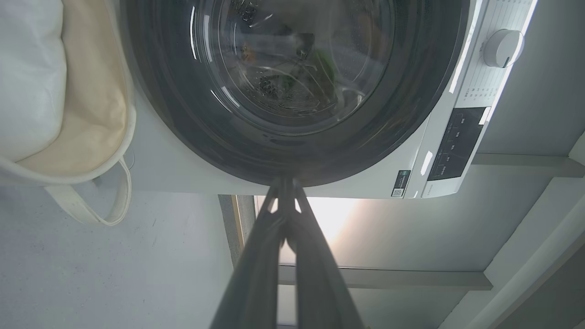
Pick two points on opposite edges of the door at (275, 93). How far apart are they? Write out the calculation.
Actual span ≈ 47.1 cm
Endpoints: (145, 93), (441, 93)
Apparent span = 441 − 145 = 296 px
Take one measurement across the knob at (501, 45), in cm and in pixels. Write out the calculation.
Actual span ≈ 5.2 cm
Endpoints: (494, 66), (508, 29)
Apparent span = √((508 − 494)² + (66 − 29)²) = 40 px
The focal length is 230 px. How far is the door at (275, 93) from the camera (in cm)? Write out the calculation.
Distance = focal length × actual span ÷ apparent span = 230 × 47.1 ÷ 296 = 36.6 cm
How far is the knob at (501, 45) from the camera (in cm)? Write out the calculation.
Distance = focal length × actual span ÷ apparent span = 230 × 5.2 ÷ 40 = 29.9 cm
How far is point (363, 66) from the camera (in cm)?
37.4
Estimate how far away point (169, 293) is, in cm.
89.1
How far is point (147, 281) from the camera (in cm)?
75.5
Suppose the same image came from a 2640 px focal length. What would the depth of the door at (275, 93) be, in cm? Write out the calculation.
Distance = focal length × actual span ÷ apparent span = 2640 × 47.1 ÷ 296 = 420.1 cm
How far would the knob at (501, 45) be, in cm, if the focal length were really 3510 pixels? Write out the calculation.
Distance = focal length × actual span ÷ apparent span = 3510 × 5.2 ÷ 40 = 456.3 cm
